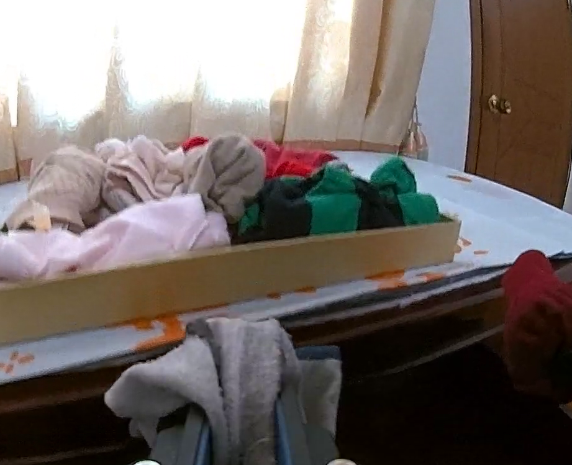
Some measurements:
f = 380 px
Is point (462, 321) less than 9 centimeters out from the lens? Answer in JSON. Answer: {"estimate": false}
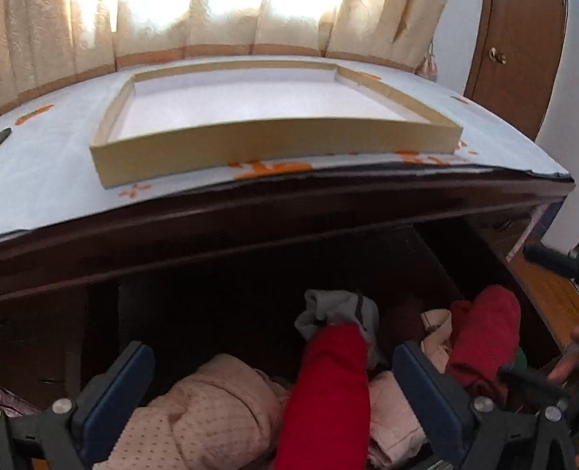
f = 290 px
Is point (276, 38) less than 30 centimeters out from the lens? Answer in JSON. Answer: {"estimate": false}
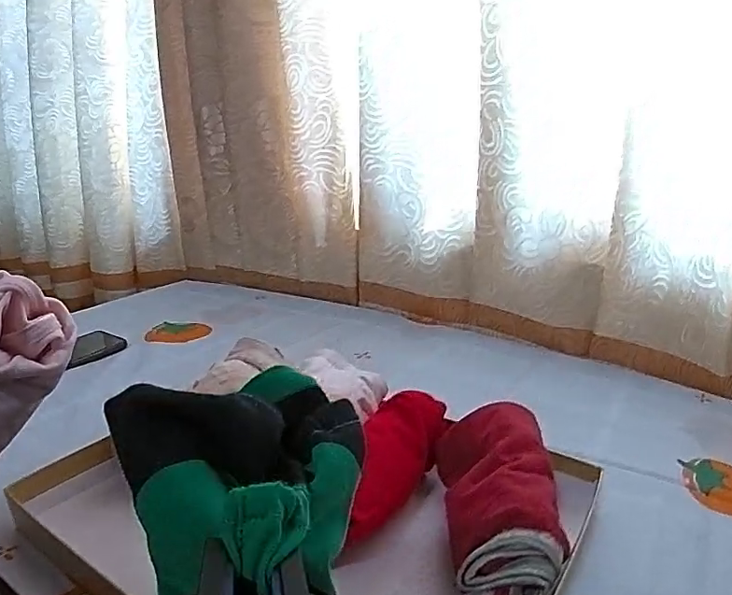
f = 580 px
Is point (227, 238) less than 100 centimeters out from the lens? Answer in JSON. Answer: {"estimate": true}
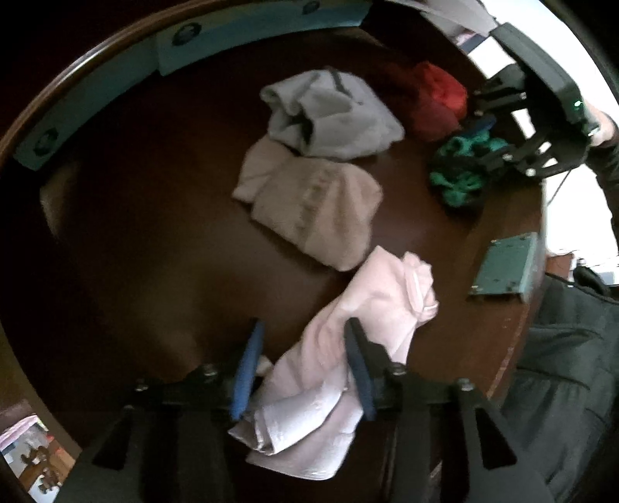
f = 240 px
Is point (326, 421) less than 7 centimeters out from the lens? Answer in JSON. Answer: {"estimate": false}
